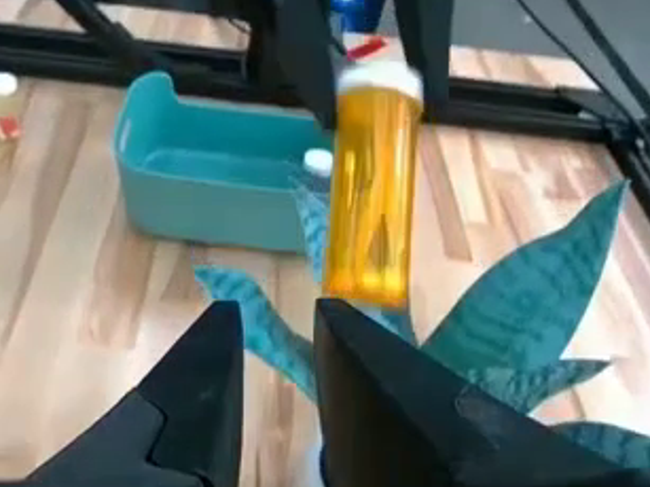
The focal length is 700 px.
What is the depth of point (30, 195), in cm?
58.8
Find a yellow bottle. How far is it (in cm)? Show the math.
Pixel: (367, 263)
Opposite edges: (333, 179), (413, 186)
Size in the image = sqrt((413 - 333)^2 + (186 - 179)^2) = 80 px
Real size ≈ 2.0 cm
Distance from the camera = focal length * real size / size in the image = 700 * 2.0 / 80 = 17.5 cm
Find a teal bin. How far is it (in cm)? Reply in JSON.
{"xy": [208, 155], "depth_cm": 64.0}
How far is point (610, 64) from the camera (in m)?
2.687
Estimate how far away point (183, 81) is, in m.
0.706
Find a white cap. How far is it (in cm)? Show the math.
Pixel: (390, 75)
Opposite edges: (340, 73), (420, 81)
Size in the image = sqrt((420 - 340)^2 + (81 - 73)^2) = 80 px
Real size ≈ 2.1 cm
Distance from the camera = focal length * real size / size in the image = 700 * 2.1 / 80 = 18.4 cm
